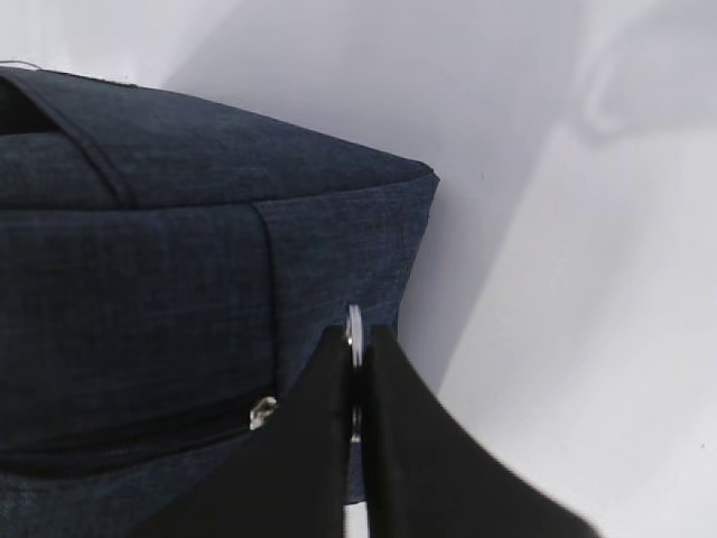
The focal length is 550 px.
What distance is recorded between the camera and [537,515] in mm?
58

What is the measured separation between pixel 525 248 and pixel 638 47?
0.215 feet

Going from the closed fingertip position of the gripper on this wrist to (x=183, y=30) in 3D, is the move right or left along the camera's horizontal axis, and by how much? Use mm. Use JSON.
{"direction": "left", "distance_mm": 89}

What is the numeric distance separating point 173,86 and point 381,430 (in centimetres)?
25.9

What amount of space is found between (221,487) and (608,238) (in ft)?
0.449

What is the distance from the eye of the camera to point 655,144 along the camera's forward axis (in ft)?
0.509

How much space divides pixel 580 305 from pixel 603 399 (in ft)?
0.094

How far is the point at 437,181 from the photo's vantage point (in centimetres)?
19.4

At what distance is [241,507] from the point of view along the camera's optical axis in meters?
0.060

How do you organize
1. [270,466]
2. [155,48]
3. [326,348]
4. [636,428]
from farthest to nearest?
[155,48], [636,428], [326,348], [270,466]

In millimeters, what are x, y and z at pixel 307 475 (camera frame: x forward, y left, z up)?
(67, 6, -27)

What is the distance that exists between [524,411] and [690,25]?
123mm

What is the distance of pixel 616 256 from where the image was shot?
16.2 centimetres

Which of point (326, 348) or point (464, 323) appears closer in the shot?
point (326, 348)

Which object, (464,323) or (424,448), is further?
(464,323)

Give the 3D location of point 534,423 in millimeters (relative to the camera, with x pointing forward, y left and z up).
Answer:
(180, -57, -57)

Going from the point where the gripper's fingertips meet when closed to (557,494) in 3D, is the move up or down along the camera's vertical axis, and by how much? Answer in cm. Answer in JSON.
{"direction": "down", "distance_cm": 5.3}

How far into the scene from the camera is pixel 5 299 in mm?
109

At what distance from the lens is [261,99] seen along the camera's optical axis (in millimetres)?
251

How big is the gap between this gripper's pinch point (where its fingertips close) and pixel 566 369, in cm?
8.4

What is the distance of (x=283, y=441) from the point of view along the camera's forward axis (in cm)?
7.5

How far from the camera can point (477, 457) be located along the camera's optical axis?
7.1 cm

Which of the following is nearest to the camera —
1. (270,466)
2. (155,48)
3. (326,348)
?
(270,466)

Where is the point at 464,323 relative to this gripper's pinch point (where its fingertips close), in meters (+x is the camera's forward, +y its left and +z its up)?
(0.072, -0.038, -0.001)

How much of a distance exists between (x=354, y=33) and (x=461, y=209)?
84mm

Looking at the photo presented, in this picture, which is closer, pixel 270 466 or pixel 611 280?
pixel 270 466

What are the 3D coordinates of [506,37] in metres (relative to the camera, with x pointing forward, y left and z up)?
(0.180, -0.047, 0.069)
